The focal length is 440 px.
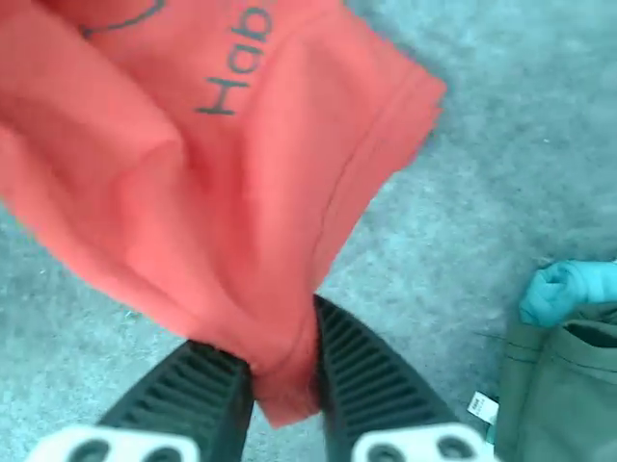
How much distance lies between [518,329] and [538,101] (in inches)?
4.20

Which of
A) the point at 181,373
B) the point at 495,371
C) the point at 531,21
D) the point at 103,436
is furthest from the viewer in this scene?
the point at 495,371

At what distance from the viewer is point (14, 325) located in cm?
23.5

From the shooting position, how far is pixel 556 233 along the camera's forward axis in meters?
0.218

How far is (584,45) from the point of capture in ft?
0.627

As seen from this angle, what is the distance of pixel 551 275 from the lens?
21.7cm

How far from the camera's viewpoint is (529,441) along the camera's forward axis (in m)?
0.206

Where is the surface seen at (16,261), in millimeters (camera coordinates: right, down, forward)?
(-146, 18, 224)

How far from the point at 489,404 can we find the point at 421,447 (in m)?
0.204

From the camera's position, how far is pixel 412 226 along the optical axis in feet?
0.714

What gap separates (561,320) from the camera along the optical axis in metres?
0.208

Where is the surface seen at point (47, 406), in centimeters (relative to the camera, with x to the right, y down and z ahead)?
(-14.7, 10.4, 25.2)

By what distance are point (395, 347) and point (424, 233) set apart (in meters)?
0.067

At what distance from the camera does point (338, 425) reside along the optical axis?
0.275 feet

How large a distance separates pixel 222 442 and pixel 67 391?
8.29 inches

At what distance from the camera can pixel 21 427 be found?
10.15 inches

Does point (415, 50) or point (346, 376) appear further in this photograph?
point (415, 50)

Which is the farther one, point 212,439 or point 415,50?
point 415,50

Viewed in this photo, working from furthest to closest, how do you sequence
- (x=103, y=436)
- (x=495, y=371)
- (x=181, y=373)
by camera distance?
(x=495, y=371) > (x=181, y=373) > (x=103, y=436)

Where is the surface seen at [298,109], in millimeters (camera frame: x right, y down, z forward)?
(-2, -39, 147)

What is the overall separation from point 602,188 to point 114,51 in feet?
0.740

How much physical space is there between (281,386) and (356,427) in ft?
0.140

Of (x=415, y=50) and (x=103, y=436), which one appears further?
(x=415, y=50)
